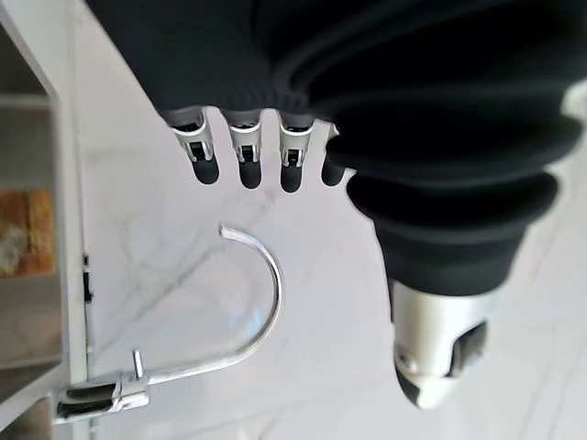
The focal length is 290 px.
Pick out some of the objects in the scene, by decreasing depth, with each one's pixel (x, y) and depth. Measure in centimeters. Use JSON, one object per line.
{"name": "orange brown package", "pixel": [27, 225], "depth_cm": 34.6}
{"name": "white shelf cabinet", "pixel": [43, 340], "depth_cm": 34.3}

